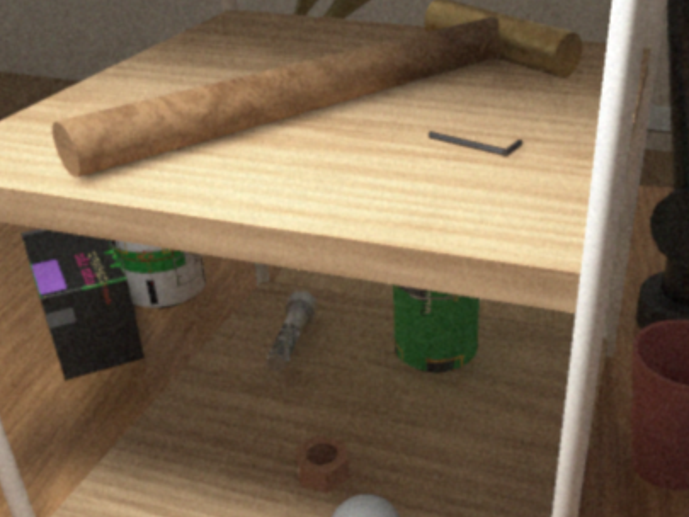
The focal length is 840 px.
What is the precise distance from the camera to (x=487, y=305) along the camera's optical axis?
74.0 cm

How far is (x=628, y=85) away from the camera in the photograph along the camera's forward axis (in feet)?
0.840

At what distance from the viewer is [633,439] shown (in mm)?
544

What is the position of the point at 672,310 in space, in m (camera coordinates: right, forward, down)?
(0.268, 0.658, 0.042)

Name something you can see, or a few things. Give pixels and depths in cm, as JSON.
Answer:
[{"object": "hammer", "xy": [312, 85], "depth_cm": 43.5}]

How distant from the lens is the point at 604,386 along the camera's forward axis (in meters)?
0.633

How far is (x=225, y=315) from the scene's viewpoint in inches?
29.55

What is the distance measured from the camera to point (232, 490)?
0.539 m

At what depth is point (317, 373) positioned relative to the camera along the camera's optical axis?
0.640 m

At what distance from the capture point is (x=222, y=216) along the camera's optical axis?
35.0cm
